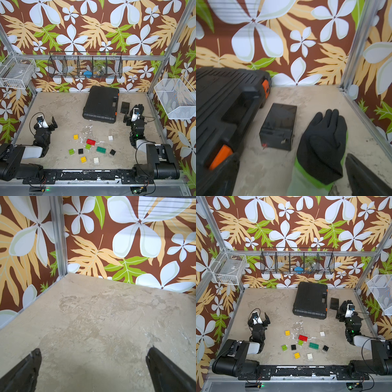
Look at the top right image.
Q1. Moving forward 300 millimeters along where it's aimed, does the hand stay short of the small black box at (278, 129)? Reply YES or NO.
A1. NO

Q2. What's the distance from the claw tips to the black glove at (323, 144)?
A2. 16.7 centimeters

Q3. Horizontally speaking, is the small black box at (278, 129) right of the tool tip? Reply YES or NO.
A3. NO

